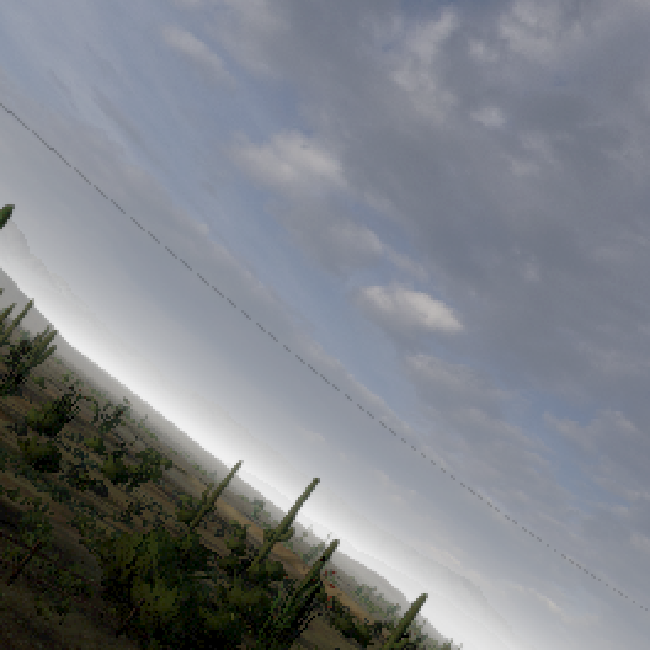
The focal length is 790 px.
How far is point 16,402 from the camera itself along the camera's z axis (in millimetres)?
72576

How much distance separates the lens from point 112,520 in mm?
38091

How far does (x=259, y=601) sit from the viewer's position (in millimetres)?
29355

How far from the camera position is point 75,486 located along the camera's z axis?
3946cm

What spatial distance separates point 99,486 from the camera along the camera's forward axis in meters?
44.7

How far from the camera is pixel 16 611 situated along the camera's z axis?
13370mm

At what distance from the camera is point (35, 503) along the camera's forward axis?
87.1 ft
